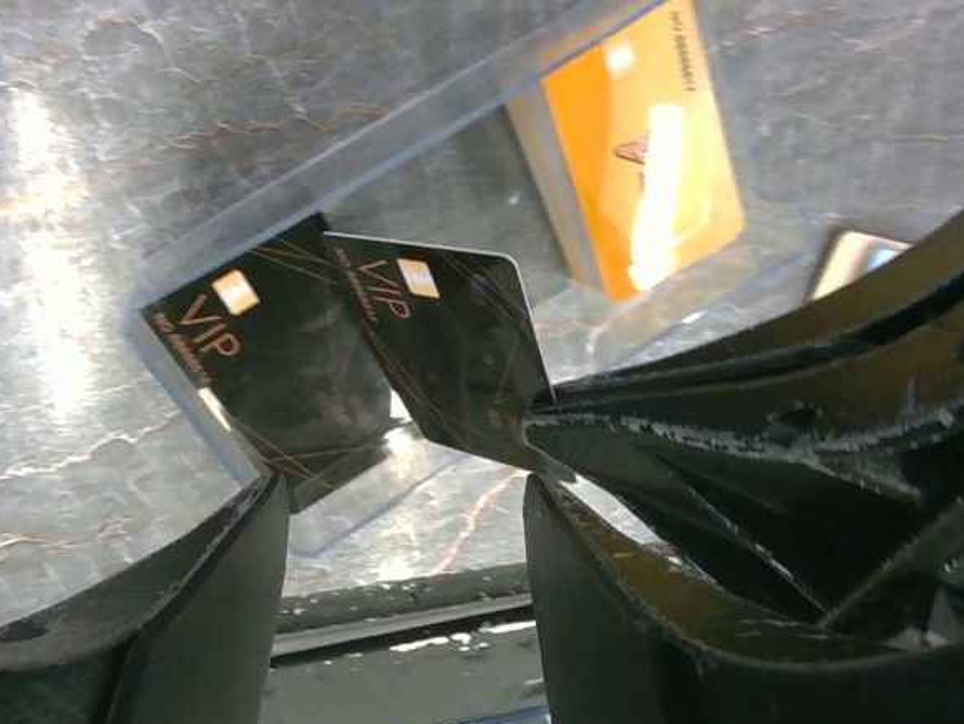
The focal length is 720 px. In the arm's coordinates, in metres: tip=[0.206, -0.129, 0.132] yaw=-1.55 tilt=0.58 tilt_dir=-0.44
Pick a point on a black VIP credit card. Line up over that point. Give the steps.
Black VIP credit card: at (259, 332)
Going straight down, the gripper lands at: (332, 370)
Error right in the picture ≈ -0.021 m
Error up in the picture ≈ 0.013 m
Picture right, in the arm's axes = (cos(yaw), sin(yaw)) = (cos(-1.55), sin(-1.55)) = (0.021, -1.000)
Picture up, in the arm's axes = (-sin(yaw), cos(yaw)) = (1.000, 0.021)
Move = error right · picture right + error up · picture up = -0.021 · (0.021, -1.000) + 0.013 · (1.000, 0.021) = (0.013, 0.021) m
Target = tip + move = (0.206, -0.129) + (0.013, 0.021) = (0.219, -0.108) m
Length of the move = √(0.013² + 0.021²) = 0.025 m
Lined up to begin with (within 0.02 m)? 0.025 ≥ 0.02, so no
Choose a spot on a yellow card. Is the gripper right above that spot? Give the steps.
Yellow card: at (634, 115)
Going straight down, the gripper lands at: (332, 370)
Error right in the picture ≈ 0.101 m
Error up in the picture ≈ 0.074 m
Picture right, in the arm's axes = (cos(yaw), sin(yaw)) = (cos(-1.55), sin(-1.55)) = (0.021, -1.000)
Picture up, in the arm's axes = (-sin(yaw), cos(yaw)) = (1.000, 0.021)
Move = error right · picture right + error up · picture up = 0.101 · (0.021, -1.000) + 0.074 · (1.000, 0.021) = (0.076, -0.099) m
Target = tip + move = (0.206, -0.129) + (0.076, -0.099) = (0.282, -0.228) m
Length of the move = √(0.076² + (-0.099)²) = 0.125 m
Lined up (within 0.02 m)? 0.125 ≥ 0.02, so no
